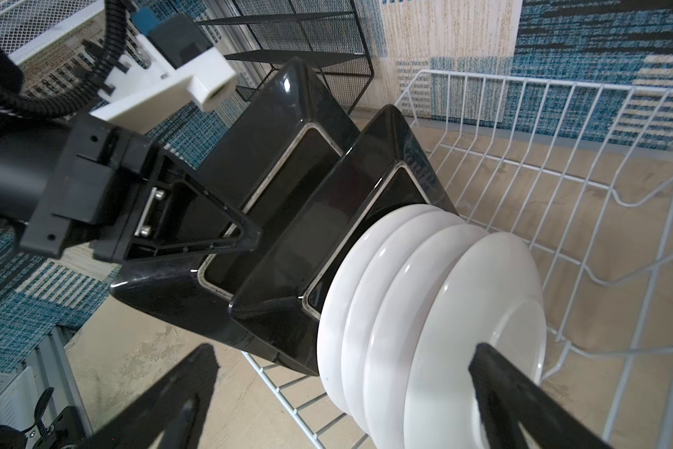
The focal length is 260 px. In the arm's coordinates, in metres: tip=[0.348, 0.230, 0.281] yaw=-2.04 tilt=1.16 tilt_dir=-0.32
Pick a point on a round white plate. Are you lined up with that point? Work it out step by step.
Round white plate: pixel (422, 274)
Spot straight below the gripper: (392, 394)
Error right in the image ~ 0.034 m
Error up in the image ~ 0.064 m
Image right, in the arm's axes = (cos(yaw), sin(yaw)) = (cos(-2.04), sin(-2.04)) = (-0.452, -0.892)
Image up, in the arm's axes = (-sin(yaw), cos(yaw)) = (0.892, -0.452)
Move = error right * image right + error up * image up = 0.034 * (-0.452, -0.892) + 0.064 * (0.892, -0.452) = (0.042, -0.059) m
Goal = tip + move = (0.348, 0.230) + (0.042, -0.059) = (0.390, 0.171) m
Length of the move = sqrt(0.042**2 + (-0.059)**2) = 0.072 m
Lined up (within 0.02 m)? 0.072 >= 0.02, so no
